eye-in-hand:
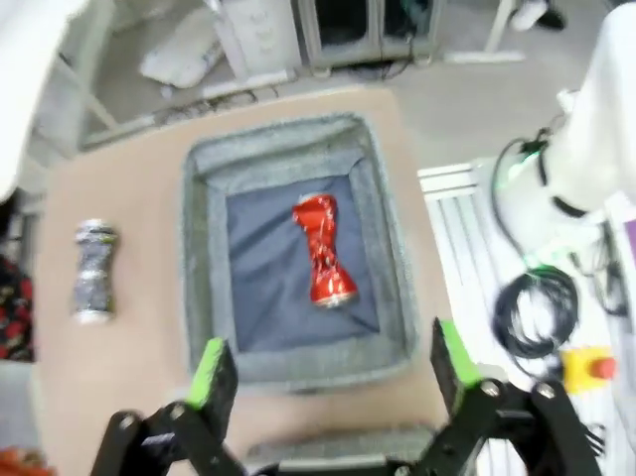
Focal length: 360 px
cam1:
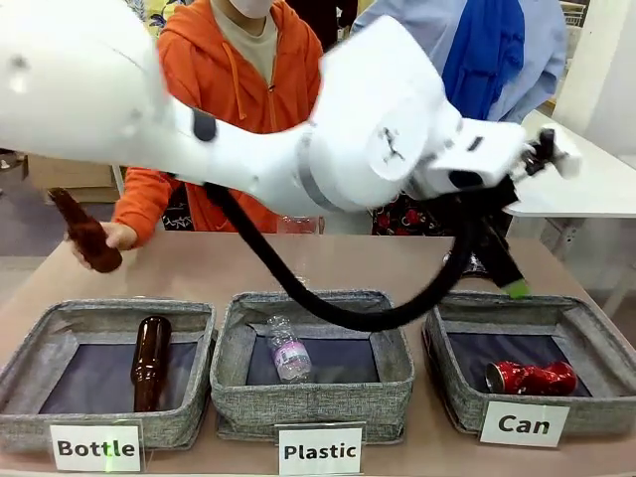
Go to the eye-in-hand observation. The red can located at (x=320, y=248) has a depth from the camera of 0.37 m.
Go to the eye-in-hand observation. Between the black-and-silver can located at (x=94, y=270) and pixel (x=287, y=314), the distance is 0.26 m.
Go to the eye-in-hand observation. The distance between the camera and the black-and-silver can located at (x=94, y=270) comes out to 0.40 m.
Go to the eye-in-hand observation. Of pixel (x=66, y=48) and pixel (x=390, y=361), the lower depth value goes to pixel (x=390, y=361).
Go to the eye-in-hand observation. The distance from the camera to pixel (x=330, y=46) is 1.43 m.
